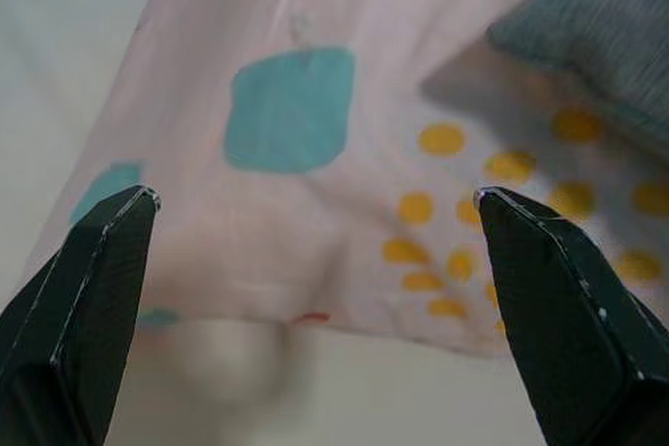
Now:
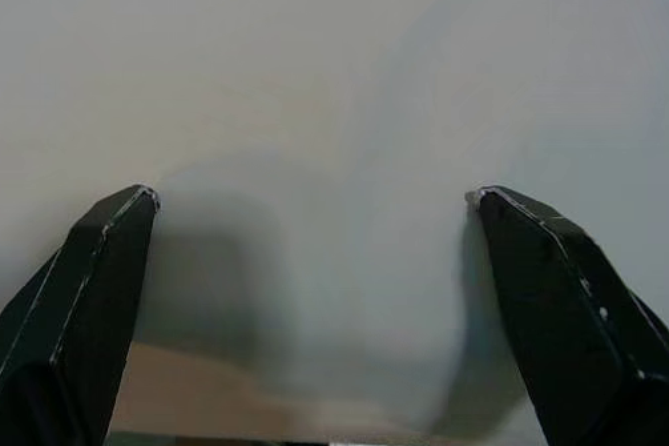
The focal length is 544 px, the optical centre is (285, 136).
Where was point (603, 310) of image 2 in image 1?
on the gripper
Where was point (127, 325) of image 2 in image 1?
on the gripper
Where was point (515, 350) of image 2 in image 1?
on the gripper
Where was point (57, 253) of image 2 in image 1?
on the gripper
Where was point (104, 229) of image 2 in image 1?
on the gripper
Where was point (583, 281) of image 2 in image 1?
on the gripper
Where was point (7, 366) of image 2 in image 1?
on the gripper
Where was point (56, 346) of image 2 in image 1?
on the gripper
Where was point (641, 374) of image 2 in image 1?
on the gripper
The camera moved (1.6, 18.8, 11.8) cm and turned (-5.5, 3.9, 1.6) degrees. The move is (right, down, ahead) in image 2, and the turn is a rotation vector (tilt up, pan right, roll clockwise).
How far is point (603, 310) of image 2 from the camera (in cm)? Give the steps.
In image 1: it moves with the camera, so can't triangulate
Estimated depth ≈ 7.1 cm
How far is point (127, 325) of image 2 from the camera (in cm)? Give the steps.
In image 1: it moves with the camera, so can't triangulate
Estimated depth ≈ 8.8 cm
